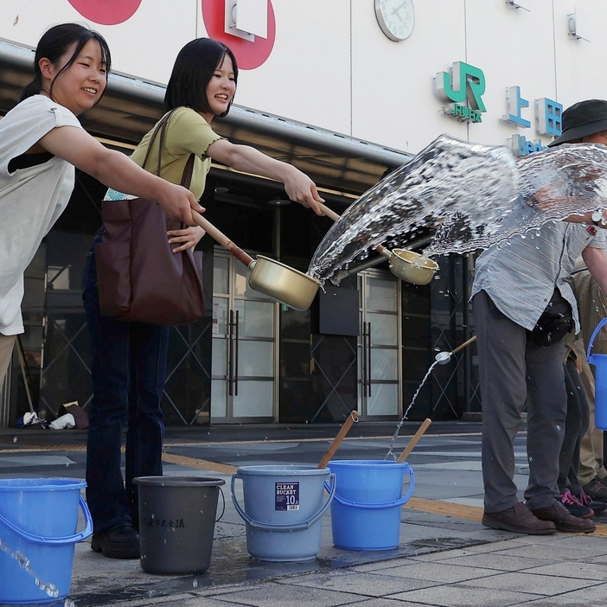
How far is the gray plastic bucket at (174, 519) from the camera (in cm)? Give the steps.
Endpoints: (179, 476), (179, 574)
Real size ≈ 32.0 cm
Size in pixels = 574 − 476 = 98 px
Focal length ≈ 850 px
Depth = focal length × real size / size in pixels = 850 × 32.0 / 98 = 277.6 cm
